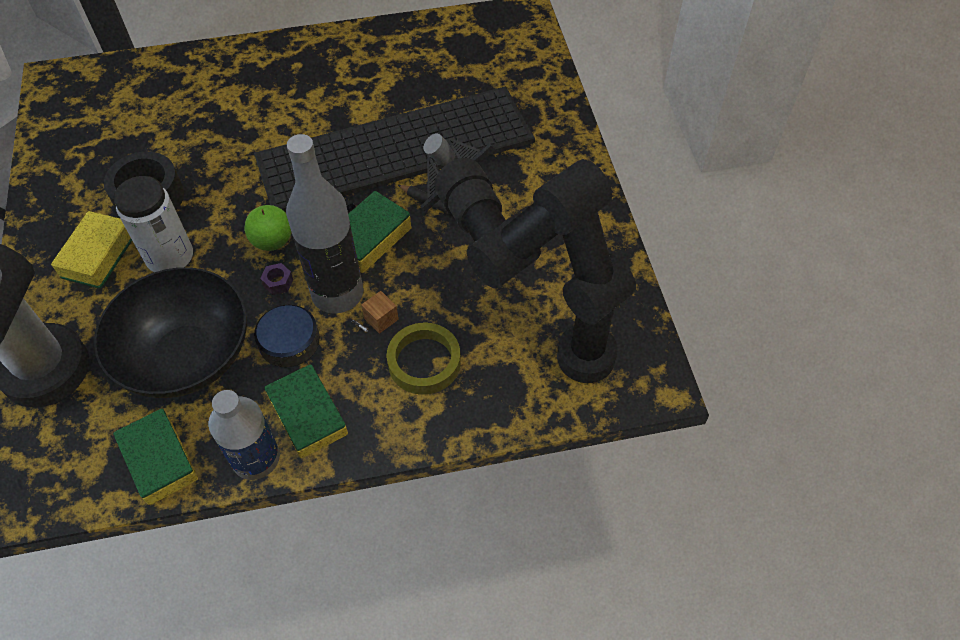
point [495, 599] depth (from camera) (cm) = 166
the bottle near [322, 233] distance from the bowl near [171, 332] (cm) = 30
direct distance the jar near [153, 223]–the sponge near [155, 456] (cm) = 32
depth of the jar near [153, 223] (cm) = 118
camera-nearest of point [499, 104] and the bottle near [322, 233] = bottle near [322, 233]
